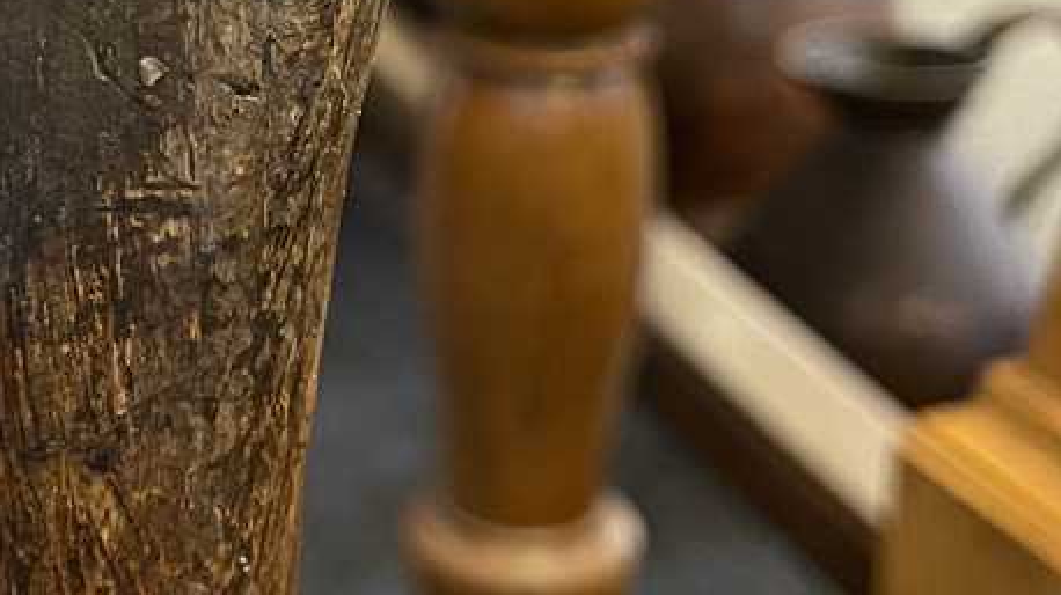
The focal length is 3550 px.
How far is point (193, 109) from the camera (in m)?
0.572
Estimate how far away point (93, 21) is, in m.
0.570
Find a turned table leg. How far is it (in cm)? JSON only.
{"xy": [524, 473], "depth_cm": 103.4}
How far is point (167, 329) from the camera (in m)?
0.577
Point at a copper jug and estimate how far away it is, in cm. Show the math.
Location: (906, 204)
Edges: (881, 383), (930, 38)
Size in pixels = sqrt((930 - 881)^2 + (383 - 38)^2) = 348 px
True size: about 13.2 cm
Depth = focal length * true size / size in pixels = 3550 * 13.2 / 348 = 134.7 cm
